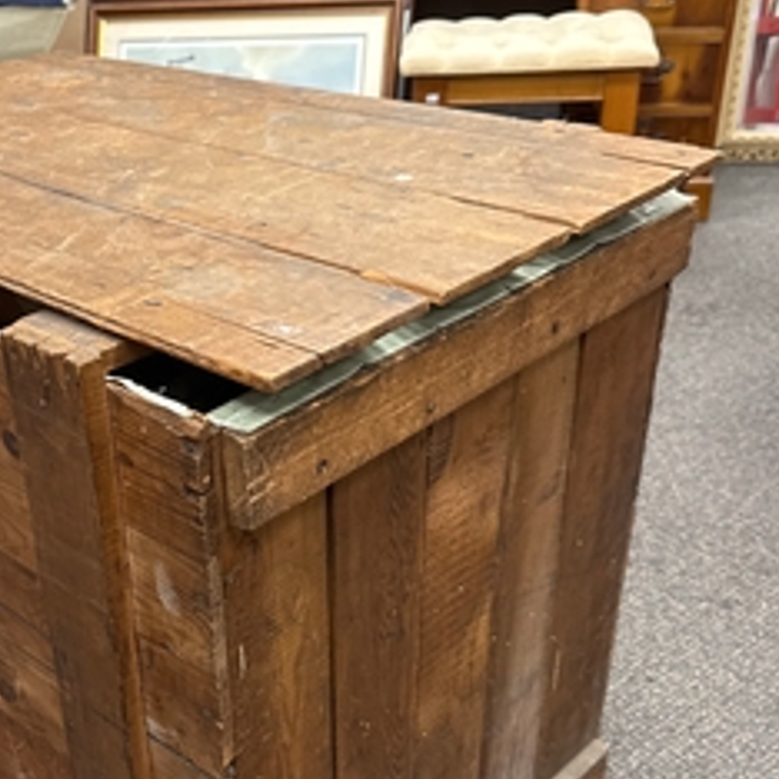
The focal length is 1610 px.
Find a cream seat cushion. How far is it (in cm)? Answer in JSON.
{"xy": [530, 44], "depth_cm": 295.4}
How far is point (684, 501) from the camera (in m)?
2.309
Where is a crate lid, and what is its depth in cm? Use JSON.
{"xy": [194, 194], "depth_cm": 141.3}
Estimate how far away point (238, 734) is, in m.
1.303
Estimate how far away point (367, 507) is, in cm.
131.5
